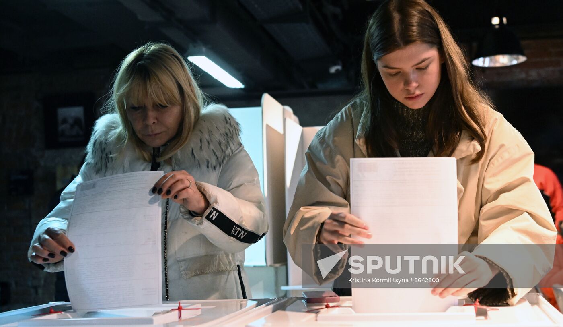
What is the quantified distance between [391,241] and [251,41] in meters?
4.74

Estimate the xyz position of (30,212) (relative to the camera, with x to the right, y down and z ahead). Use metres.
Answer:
(-3.14, 0.61, 7.31)

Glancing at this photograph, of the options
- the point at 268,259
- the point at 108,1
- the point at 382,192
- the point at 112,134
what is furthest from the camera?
the point at 108,1

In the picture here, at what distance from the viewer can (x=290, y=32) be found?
546 centimetres

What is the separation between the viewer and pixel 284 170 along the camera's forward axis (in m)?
2.92

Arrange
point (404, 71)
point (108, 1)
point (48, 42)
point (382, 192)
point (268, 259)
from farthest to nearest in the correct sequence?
point (48, 42)
point (108, 1)
point (268, 259)
point (404, 71)
point (382, 192)

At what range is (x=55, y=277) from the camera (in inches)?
275

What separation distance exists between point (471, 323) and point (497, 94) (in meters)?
6.00

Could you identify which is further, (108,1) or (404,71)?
(108,1)

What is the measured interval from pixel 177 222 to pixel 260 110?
2011 mm

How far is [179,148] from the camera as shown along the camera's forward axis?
179 centimetres

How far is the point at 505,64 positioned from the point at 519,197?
4692mm

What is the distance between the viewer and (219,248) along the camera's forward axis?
5.67 feet

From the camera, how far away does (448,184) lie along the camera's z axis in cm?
116

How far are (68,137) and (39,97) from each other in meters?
0.70

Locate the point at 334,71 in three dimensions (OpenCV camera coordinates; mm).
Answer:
(656, -1131, 7207)

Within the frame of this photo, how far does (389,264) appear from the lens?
1.17m

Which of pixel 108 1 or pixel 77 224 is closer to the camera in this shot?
pixel 77 224

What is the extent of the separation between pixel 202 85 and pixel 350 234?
6.72 m

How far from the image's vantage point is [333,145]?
1552 mm

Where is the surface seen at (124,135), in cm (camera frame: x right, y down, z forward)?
(-50, -9, 185)

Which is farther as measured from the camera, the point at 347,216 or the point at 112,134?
the point at 112,134

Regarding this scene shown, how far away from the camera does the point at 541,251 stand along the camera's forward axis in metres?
1.30
